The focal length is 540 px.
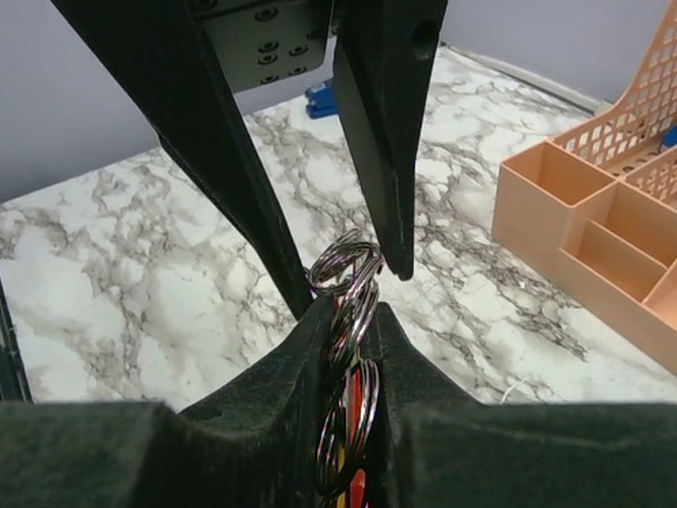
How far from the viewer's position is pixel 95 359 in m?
0.47

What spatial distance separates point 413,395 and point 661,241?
0.43 meters

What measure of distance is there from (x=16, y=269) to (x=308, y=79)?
1.543ft

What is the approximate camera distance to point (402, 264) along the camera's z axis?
16.6 centimetres

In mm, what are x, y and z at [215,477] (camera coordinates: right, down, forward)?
(-9, 17, 41)

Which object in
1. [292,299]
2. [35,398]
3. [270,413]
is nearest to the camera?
[270,413]

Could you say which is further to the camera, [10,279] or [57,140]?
[57,140]

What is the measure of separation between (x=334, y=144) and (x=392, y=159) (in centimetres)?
54.8

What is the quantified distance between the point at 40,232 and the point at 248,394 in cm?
60.4

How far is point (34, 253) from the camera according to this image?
575 mm

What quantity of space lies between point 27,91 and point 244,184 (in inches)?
24.68

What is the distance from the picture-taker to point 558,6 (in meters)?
0.71

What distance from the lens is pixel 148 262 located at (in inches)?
21.59

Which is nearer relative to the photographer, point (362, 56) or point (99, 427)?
point (99, 427)

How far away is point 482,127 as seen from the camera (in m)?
0.69

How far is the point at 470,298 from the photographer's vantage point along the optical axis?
0.47m

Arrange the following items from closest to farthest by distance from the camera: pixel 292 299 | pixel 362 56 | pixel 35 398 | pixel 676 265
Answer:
pixel 362 56
pixel 292 299
pixel 676 265
pixel 35 398

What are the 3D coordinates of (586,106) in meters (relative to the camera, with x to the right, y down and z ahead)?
(0.344, -0.204, 0.712)

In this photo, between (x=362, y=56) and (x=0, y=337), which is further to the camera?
(x=0, y=337)

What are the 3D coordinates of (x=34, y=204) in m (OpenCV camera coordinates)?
(-0.352, -0.058, 0.639)

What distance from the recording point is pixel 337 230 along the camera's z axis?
0.56 metres

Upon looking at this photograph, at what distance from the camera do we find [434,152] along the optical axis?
648 millimetres
